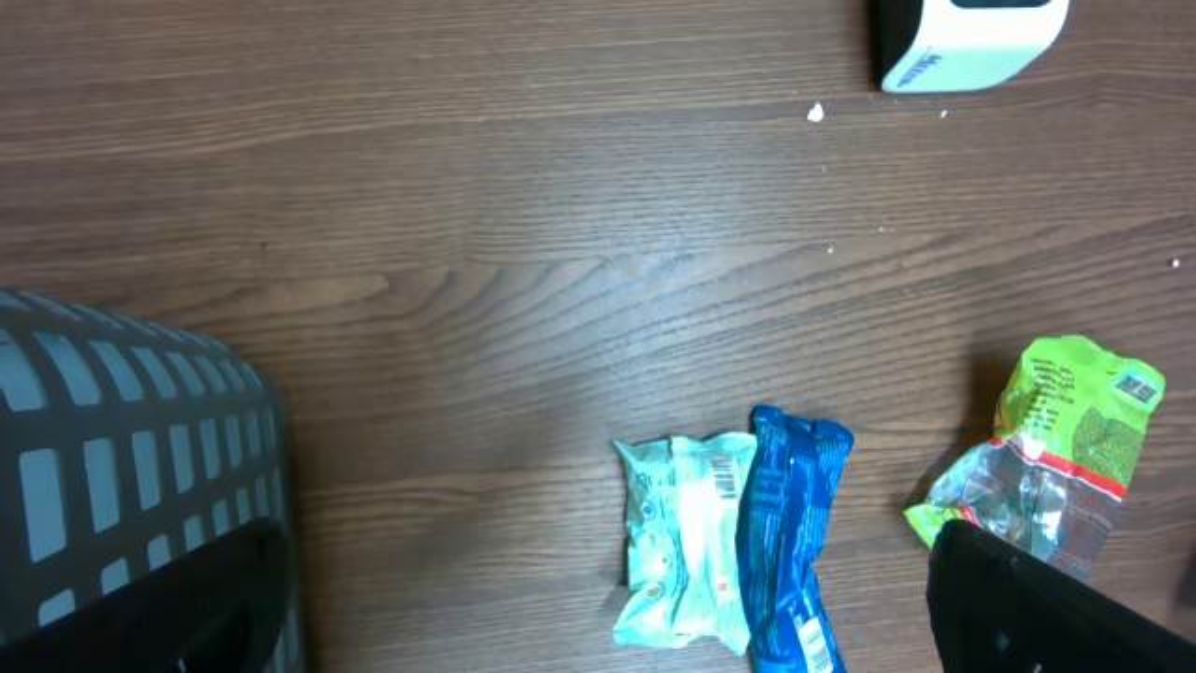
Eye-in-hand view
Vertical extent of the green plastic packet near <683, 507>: 45mm.
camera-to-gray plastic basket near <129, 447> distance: 194mm.
